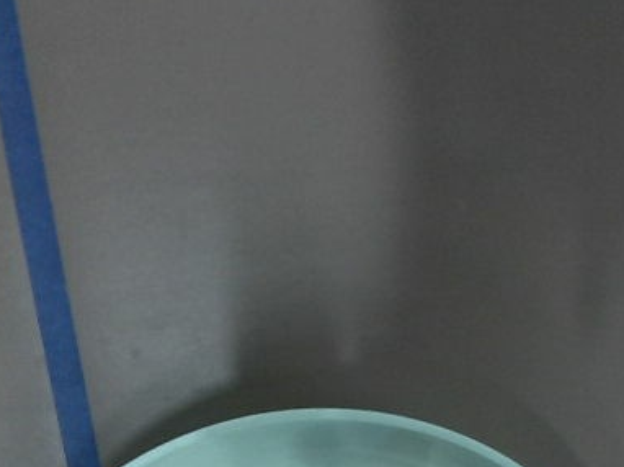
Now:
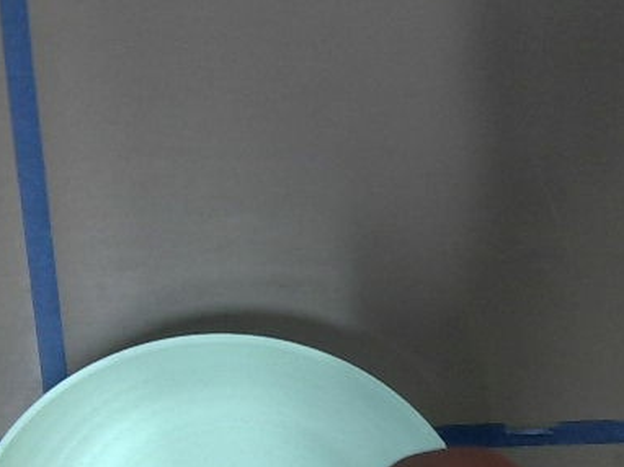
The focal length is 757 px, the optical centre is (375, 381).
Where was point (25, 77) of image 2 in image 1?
[21, 91]
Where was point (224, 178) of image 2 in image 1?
[283, 205]
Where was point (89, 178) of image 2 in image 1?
[111, 216]
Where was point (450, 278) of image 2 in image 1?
[570, 312]
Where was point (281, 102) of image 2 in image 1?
[352, 103]
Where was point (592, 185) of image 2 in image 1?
out of view
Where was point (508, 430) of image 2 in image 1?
out of view
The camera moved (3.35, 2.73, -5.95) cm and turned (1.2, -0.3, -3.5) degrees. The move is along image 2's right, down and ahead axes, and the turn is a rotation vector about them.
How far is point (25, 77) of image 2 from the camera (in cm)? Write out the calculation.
Match in image 1: (21, 91)
Lens distortion: small
Corrected for the turn = (21, 91) rotated by (-1.2, 0.3, 3.5) degrees = (46, 89)
Disparity in x = 46 - 25 = 21 px
Pixels from centre = 46 - 375 = -329 px
Depth = (focal length * move right - pixels from centre * move ahead) / disparity = (757 * 3.35 - (-329) * (-5.95)) / 21 = (2535.95 - 1957.55) / 21 = 578.4 / 21 = 27.5 cm
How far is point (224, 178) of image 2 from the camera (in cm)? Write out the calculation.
Match in image 1: (283, 205)
Lens distortion: small
Corrected for the turn = (283, 205) rotated by (-1.2, 0.3, 3.5) degrees = (298, 217)
Disparity in x = 298 - 224 = 74 px
Pixels from centre = 298 - 375 = -77 px
Depth = (focal length * move right - pixels from centre * move ahead) / disparity = (757 * 3.35 - (-77) * (-5.95)) / 74 = (2535.95 - 458.15) / 74 = 2077.8 / 74 = 28.1 cm
